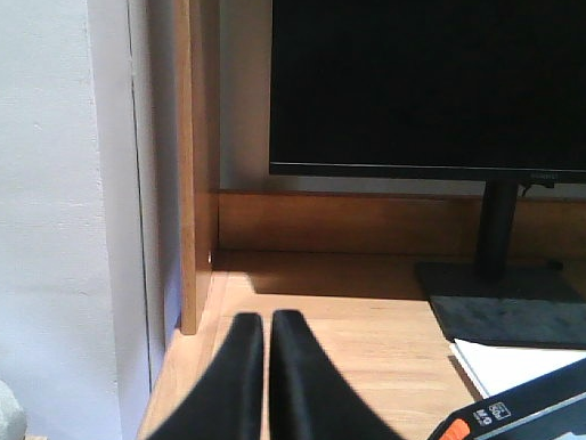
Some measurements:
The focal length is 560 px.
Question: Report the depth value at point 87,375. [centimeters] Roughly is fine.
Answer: About 56 centimeters.

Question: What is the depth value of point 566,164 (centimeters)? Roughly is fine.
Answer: Roughly 56 centimeters.

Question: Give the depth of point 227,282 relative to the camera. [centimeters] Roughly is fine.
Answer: 65 centimeters.

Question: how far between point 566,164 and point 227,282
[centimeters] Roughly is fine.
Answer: Roughly 37 centimeters in a straight line.

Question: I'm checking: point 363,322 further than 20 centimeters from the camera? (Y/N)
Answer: Y

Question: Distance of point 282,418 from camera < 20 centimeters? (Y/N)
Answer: Y

